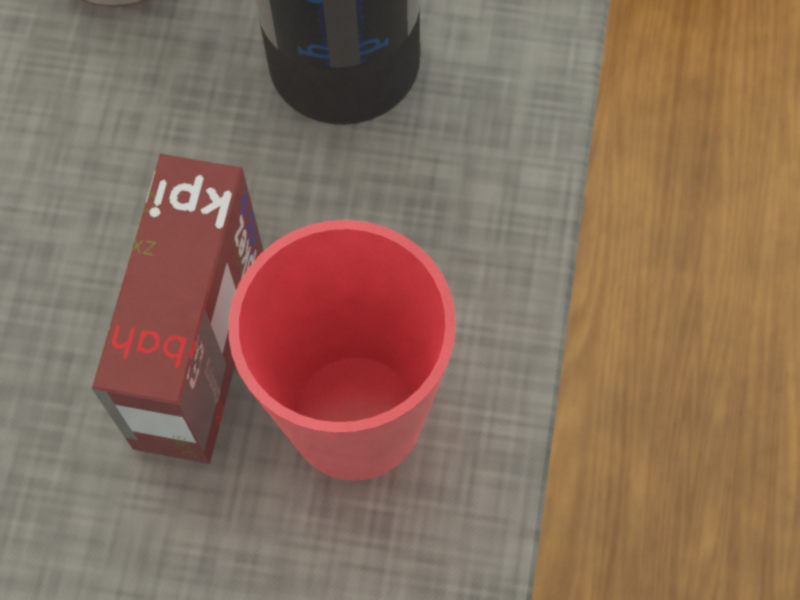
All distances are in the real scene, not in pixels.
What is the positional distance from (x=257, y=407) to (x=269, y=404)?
97 millimetres

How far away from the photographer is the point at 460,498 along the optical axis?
1.625 ft

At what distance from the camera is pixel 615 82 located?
1.559m

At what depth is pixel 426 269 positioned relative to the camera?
0.429 m

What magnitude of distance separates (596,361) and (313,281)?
100.8 cm

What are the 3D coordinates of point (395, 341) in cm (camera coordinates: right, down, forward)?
(-0.2, 1.4, 48.9)

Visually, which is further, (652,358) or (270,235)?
(652,358)

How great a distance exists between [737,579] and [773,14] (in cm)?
63.5

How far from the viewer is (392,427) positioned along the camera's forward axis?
1.385 feet

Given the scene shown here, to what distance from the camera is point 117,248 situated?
0.533 m

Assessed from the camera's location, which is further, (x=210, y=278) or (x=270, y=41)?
(x=270, y=41)

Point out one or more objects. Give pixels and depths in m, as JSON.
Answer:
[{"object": "cup", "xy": [344, 342], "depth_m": 0.500}]

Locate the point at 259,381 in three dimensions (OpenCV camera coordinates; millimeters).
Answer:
(-43, 25, 434)

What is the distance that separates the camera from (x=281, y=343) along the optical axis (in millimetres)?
470

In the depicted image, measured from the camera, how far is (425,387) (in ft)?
1.360

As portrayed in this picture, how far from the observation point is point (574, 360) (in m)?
1.439

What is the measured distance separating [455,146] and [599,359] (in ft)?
3.009

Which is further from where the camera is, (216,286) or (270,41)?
(270,41)
